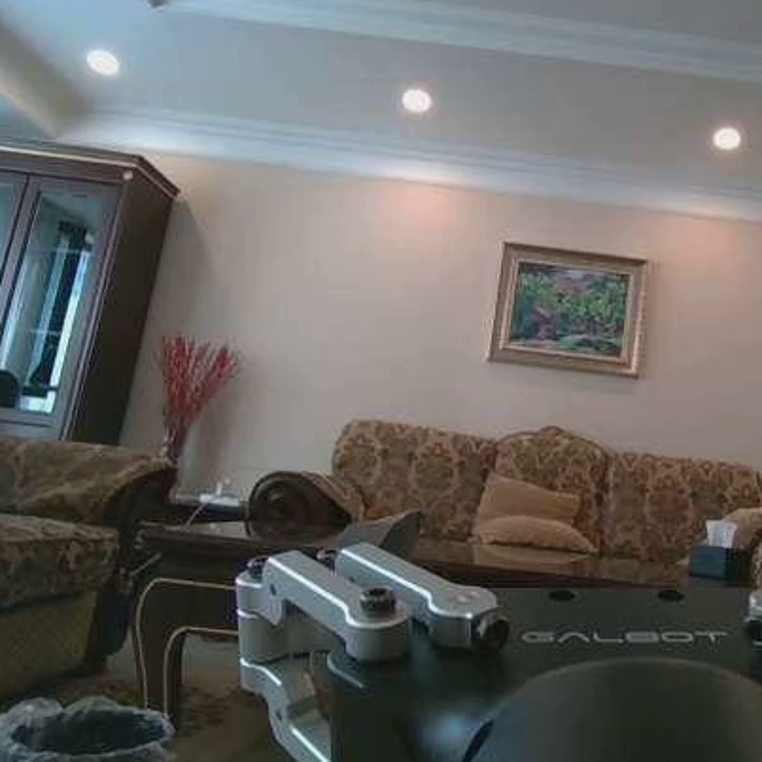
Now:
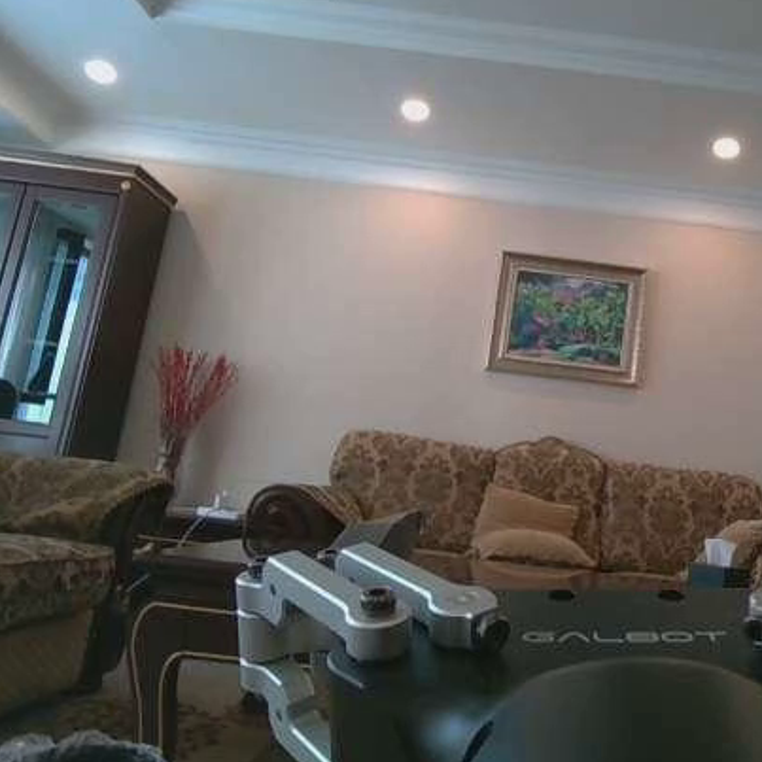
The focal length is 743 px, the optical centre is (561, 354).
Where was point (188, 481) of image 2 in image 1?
[190, 468]
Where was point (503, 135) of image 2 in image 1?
[505, 126]
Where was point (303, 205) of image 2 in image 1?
[305, 196]
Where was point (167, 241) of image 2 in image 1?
[169, 232]
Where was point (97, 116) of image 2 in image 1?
[100, 107]
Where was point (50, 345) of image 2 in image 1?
[52, 335]
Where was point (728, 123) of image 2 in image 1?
[729, 114]
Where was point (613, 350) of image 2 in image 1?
[614, 341]
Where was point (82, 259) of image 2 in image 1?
[83, 252]
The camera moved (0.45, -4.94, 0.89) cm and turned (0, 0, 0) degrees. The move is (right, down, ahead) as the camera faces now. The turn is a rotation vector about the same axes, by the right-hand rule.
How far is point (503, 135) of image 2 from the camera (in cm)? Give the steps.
In image 1: (505, 126)
Lens distortion: small
With the camera's turn undone = (505, 126) rotated by (0, 0, 0) degrees = (505, 126)
Disparity in y = 126 - 135 = -9 px, too small to triangulate
Estimated depth ≈ 372.3 cm
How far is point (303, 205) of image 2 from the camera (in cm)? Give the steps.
In image 1: (305, 196)
Lens distortion: small
With the camera's turn undone = (305, 196) rotated by (0, 0, 0) degrees = (305, 196)
Disparity in y = 196 - 205 = -9 px, too small to triangulate
Estimated depth ≈ 393.6 cm
